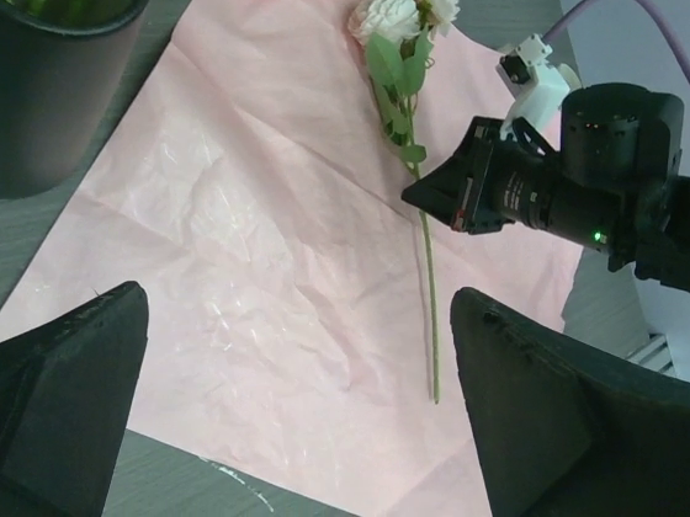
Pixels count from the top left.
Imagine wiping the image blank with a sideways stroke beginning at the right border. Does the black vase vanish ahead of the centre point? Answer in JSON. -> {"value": "no"}
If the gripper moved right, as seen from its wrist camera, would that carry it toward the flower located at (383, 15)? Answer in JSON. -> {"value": "yes"}
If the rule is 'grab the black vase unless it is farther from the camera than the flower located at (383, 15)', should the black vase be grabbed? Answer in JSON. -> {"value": "yes"}
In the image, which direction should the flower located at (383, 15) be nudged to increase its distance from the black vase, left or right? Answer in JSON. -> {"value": "right"}
